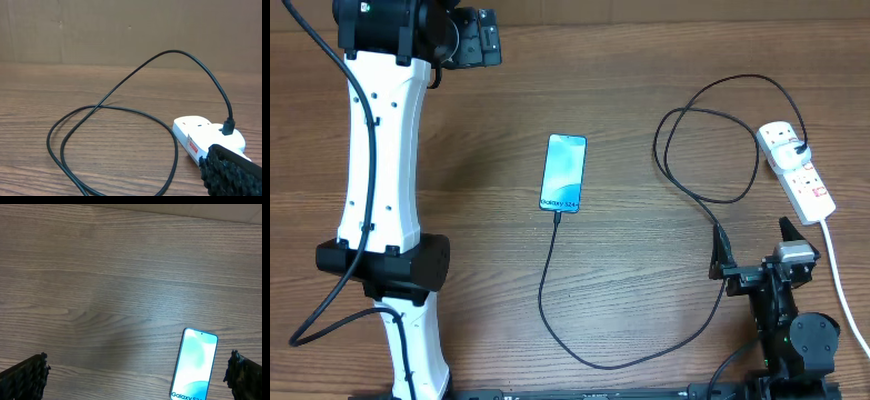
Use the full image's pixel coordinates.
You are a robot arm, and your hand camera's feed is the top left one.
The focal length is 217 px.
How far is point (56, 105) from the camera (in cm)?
45.2
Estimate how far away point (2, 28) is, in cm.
62.7
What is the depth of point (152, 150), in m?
0.34
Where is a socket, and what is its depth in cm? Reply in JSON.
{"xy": [204, 136], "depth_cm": 29.4}
